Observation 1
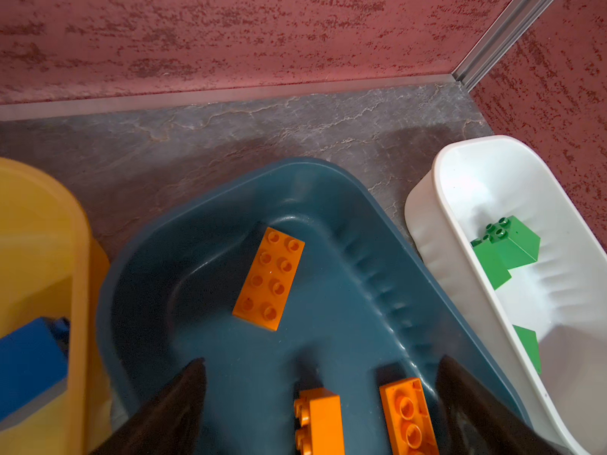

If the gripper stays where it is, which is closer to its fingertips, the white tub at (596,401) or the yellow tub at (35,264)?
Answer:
the yellow tub
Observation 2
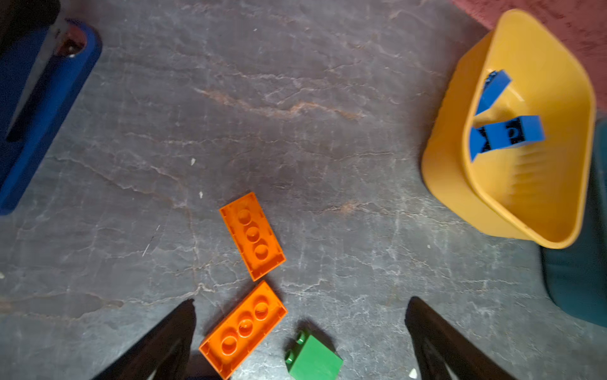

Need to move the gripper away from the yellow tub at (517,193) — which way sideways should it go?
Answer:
left
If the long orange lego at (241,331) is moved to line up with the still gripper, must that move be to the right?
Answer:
yes
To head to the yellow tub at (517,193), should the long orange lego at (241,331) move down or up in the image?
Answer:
up
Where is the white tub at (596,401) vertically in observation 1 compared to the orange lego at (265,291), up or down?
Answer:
down
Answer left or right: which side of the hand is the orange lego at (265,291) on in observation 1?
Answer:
left
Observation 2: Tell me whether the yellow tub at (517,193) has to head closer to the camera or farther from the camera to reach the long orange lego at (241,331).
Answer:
closer
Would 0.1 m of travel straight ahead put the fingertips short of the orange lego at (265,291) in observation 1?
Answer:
no
